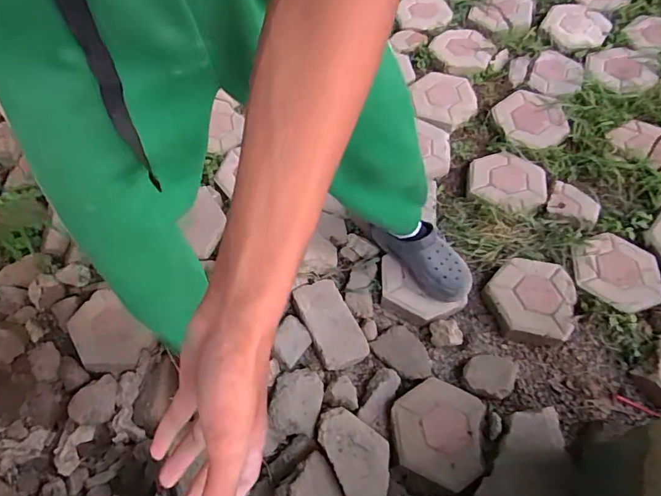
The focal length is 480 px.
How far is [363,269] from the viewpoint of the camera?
1.207m

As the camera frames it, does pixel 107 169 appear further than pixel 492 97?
No

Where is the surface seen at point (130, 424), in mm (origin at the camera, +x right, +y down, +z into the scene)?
(-436, 384, 1013)

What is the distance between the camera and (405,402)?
3.253 feet

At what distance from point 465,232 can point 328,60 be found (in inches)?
41.04

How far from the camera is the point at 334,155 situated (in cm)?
29.9

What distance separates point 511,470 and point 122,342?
33.78 inches

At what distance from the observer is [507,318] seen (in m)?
1.096

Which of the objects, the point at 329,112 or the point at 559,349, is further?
the point at 559,349

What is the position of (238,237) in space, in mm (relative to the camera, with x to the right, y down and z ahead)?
(-57, -6, 293)

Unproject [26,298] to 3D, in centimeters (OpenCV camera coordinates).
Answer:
(-75.2, 12.4, 113.3)

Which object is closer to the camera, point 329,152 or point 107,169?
point 329,152

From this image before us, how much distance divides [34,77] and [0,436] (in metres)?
0.913

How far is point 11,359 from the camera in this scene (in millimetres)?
1076

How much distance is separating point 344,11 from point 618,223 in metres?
1.218

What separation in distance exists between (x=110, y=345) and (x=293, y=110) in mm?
977

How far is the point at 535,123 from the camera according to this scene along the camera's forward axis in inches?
56.27

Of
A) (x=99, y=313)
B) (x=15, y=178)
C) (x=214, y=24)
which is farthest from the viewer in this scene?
(x=15, y=178)

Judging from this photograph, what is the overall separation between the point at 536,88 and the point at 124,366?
4.501ft

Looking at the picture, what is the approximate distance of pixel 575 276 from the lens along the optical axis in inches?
46.74

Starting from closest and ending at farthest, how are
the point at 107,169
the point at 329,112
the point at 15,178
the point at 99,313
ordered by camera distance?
the point at 329,112 → the point at 107,169 → the point at 99,313 → the point at 15,178

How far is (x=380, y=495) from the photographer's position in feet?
2.954

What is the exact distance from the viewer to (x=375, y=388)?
1027 mm
